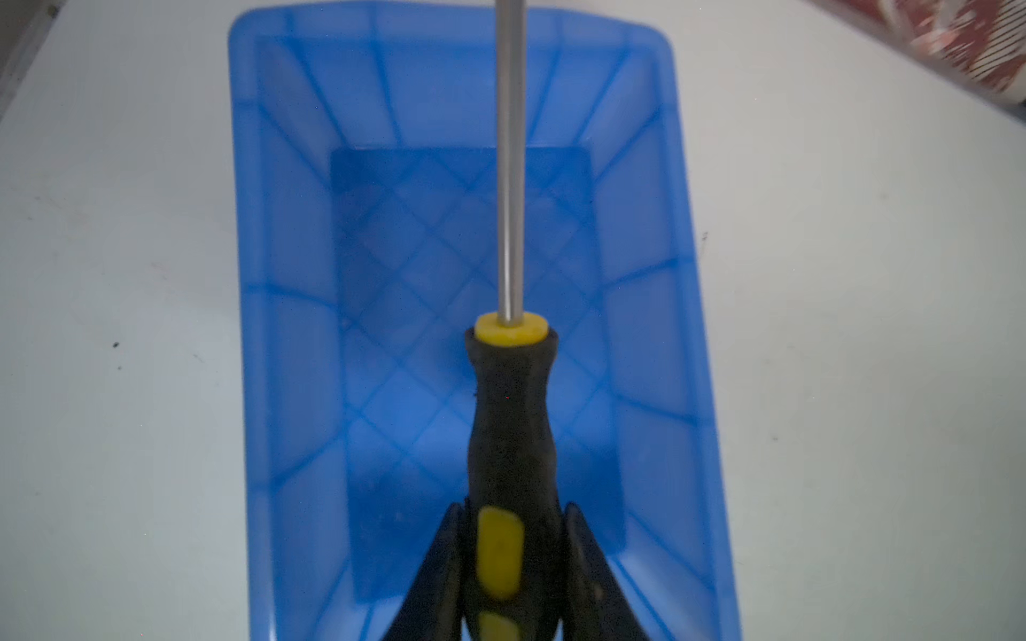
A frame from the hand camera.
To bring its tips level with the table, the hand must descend 7 centimetres.
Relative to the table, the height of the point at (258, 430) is 6 centimetres.
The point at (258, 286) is 6 centimetres above the table.
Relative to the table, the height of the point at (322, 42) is 6 centimetres.
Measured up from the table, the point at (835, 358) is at 0 centimetres.
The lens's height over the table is 16 centimetres.
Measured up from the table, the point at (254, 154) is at 6 centimetres.
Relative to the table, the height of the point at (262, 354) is 6 centimetres.
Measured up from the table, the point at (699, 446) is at 6 centimetres.
